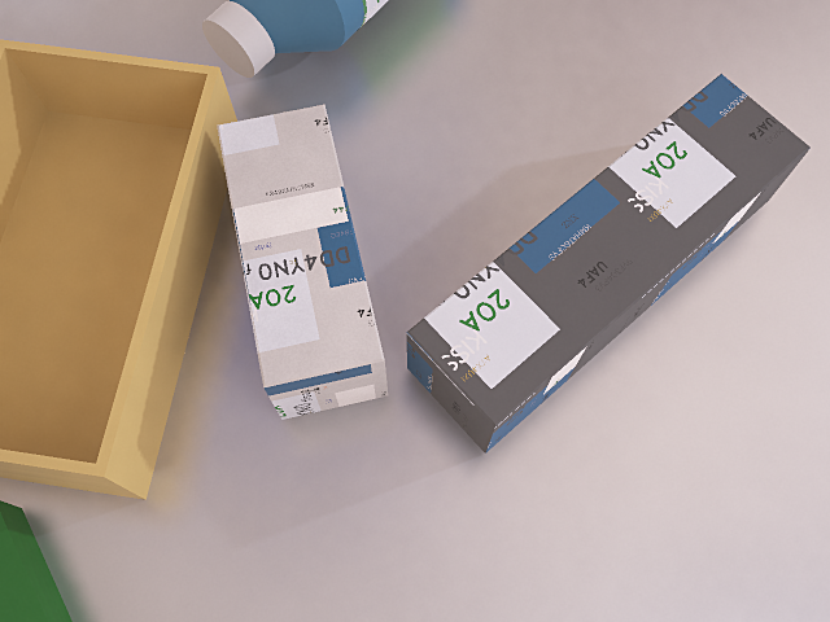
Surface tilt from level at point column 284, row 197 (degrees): 0 deg
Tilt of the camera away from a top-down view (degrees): 21 deg
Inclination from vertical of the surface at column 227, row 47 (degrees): 0 deg
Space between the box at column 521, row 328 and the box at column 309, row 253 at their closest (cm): 1.0 cm
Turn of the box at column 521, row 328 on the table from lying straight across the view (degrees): 41 deg
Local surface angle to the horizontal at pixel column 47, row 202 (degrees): 0 deg
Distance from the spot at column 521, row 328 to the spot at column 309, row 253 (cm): 8.3 cm
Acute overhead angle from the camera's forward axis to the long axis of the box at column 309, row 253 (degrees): 13 deg
